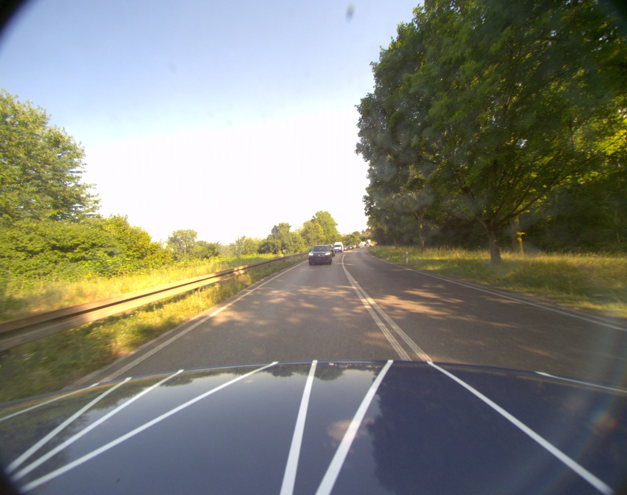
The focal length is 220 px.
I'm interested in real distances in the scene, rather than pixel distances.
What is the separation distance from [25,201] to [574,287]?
858 inches

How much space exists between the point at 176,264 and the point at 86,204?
5.81 meters

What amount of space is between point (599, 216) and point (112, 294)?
31094 mm

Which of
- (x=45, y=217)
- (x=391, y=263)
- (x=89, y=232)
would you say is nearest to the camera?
(x=45, y=217)

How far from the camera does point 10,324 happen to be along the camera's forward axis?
410 centimetres

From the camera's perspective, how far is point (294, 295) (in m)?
7.57

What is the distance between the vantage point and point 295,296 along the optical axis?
296 inches

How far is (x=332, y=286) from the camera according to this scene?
9067 mm

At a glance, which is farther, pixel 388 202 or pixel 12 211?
pixel 388 202

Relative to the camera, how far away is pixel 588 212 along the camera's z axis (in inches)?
694

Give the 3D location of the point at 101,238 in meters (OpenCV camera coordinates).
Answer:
(-11.32, -0.48, 12.03)

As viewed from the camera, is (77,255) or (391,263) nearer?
(77,255)

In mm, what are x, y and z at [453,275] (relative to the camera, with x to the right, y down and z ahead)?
(7009, 1389, 11021)

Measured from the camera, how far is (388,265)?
57.8 feet

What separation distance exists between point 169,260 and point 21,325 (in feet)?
47.4

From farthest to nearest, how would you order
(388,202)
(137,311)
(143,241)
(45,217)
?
(388,202), (143,241), (45,217), (137,311)

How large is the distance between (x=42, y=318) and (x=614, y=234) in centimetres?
3217

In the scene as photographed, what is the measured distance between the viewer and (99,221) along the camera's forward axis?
1451 centimetres

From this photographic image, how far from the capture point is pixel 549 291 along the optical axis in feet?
22.1

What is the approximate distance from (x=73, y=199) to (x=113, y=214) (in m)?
2.19

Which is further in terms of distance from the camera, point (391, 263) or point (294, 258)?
point (294, 258)

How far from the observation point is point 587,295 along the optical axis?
600 cm

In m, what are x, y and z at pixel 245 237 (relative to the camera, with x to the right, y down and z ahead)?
(-15.78, -2.30, 52.58)
